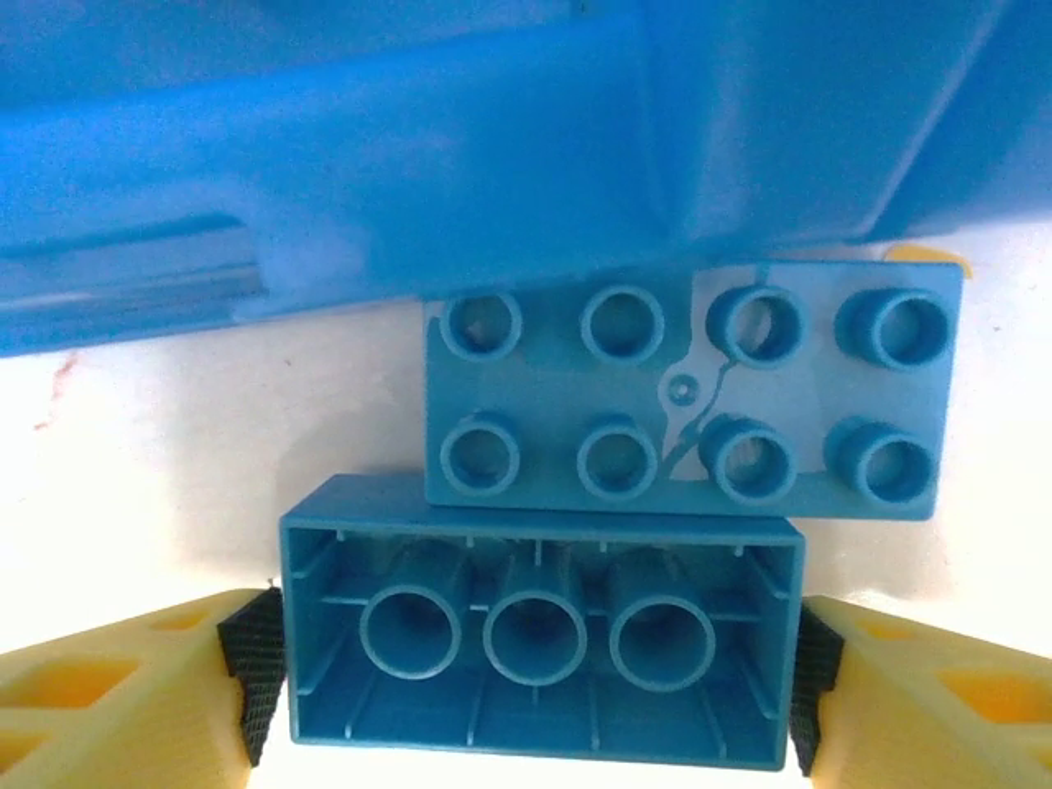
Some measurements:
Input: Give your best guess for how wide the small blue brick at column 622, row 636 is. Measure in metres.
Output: 0.031 m
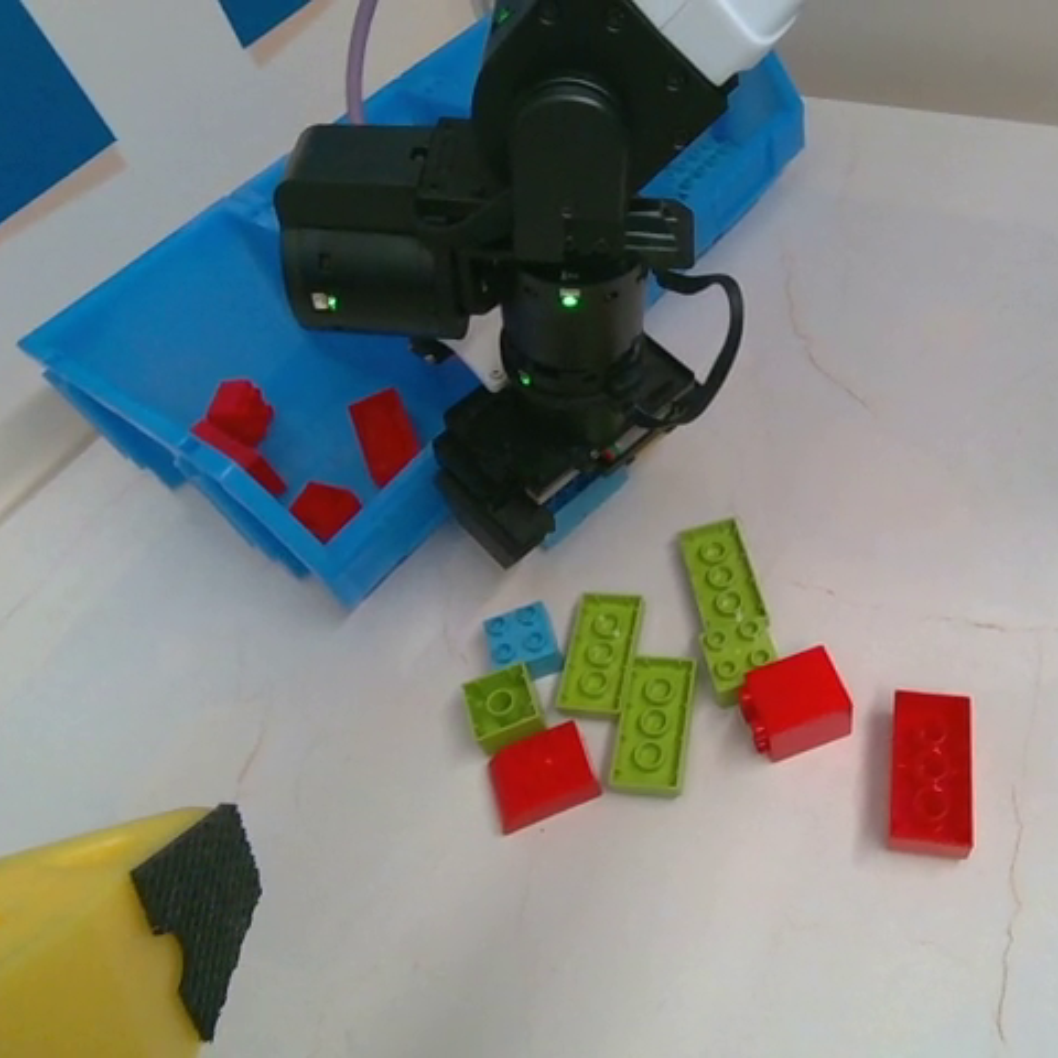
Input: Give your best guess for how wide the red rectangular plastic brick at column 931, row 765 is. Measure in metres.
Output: 0.032 m
